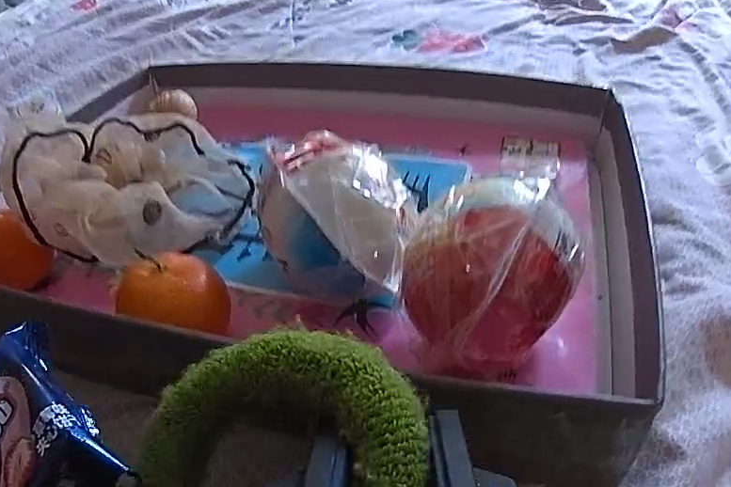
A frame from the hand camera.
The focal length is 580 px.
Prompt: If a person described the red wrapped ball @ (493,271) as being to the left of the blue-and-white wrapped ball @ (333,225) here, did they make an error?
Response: yes

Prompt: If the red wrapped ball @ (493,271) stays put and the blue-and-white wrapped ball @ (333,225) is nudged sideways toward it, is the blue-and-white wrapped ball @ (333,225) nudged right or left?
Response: right

